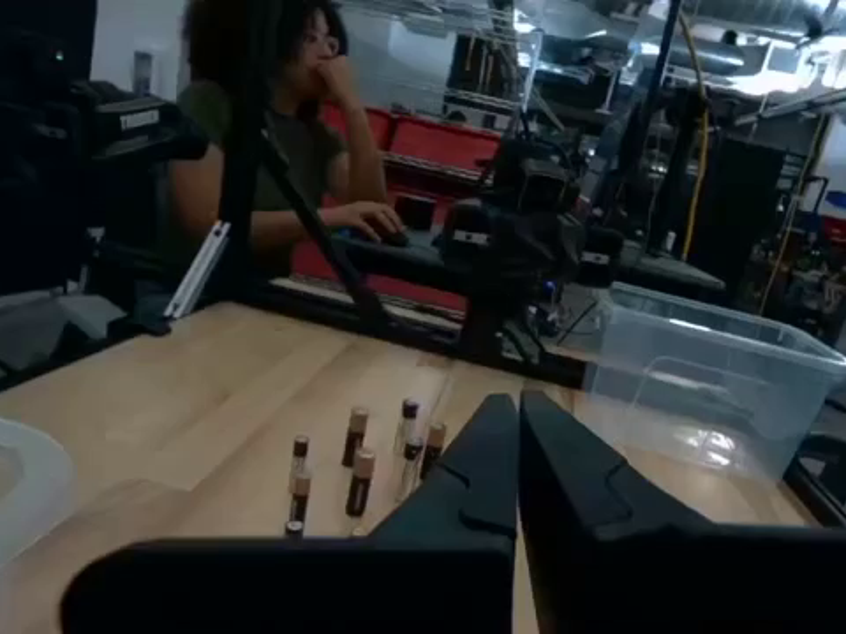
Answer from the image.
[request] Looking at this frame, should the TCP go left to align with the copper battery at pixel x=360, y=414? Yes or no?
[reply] Yes.
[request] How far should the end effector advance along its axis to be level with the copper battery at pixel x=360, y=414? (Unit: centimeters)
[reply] 30.7 cm along the approach axis.
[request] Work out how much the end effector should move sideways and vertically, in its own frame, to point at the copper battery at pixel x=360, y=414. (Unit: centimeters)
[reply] Go 8.1 cm to the left and 17.5 cm down.
